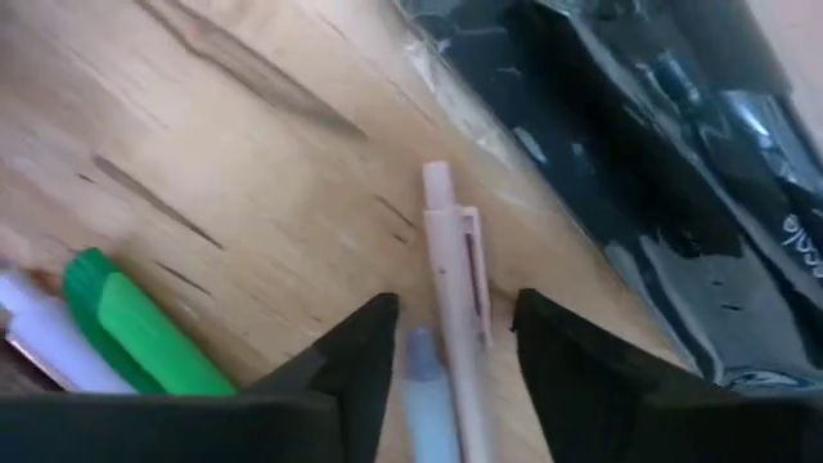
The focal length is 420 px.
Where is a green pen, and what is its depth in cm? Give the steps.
Location: (109, 304)
Edge pixels: (112, 366), (164, 316)
Apparent size = sqrt((164 - 112)**2 + (366 - 316)**2) = 72 px
Physical size ~ 1.8 cm
Distance from the camera = focal length * physical size / apparent size = 420 * 1.8 / 72 = 10.5 cm
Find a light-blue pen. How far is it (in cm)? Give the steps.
Location: (427, 390)
Edge pixels: (404, 400), (450, 393)
Apparent size = sqrt((450 - 404)**2 + (400 - 393)**2) = 47 px
Physical size ~ 1.3 cm
Distance from the camera = focal length * physical size / apparent size = 420 * 1.3 / 47 = 11.6 cm
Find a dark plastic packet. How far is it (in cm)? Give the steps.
Location: (635, 90)
Edge pixels: (577, 220), (774, 61)
Apparent size = sqrt((774 - 577)**2 + (220 - 61)**2) = 253 px
Physical size ~ 5.7 cm
Distance from the camera = focal length * physical size / apparent size = 420 * 5.7 / 253 = 9.5 cm
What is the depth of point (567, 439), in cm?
7.7
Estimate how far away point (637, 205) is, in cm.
10.3
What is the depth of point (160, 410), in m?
0.035
